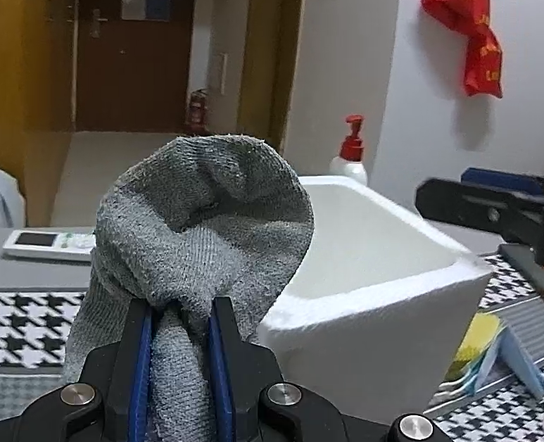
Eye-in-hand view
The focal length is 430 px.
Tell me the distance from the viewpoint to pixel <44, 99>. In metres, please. 1.72 m
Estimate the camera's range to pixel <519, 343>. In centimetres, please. 40 cm
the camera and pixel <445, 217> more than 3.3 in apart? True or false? true
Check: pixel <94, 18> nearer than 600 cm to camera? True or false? true
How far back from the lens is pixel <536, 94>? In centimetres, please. 186 cm
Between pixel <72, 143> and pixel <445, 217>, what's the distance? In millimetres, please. 3644 mm
